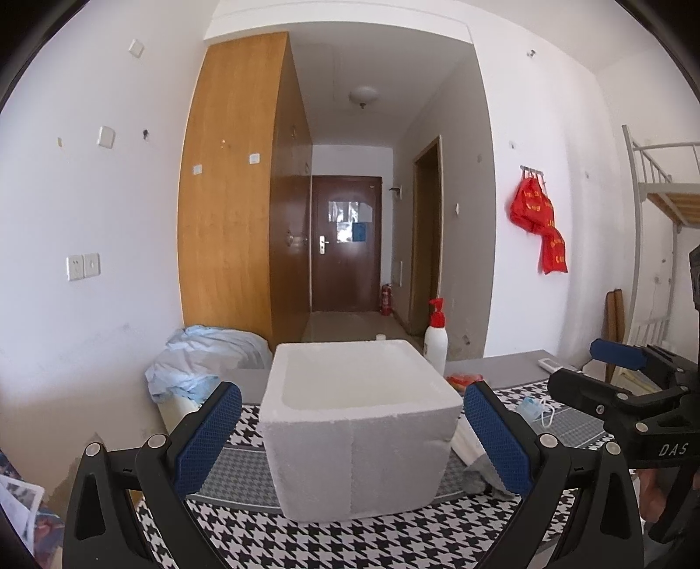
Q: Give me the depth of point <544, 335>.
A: 1.512 metres
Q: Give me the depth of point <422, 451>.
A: 0.219 metres
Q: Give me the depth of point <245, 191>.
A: 1.301 metres
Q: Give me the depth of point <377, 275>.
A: 4.001 metres
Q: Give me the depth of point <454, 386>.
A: 0.522 metres
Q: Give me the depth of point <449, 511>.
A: 0.237 metres
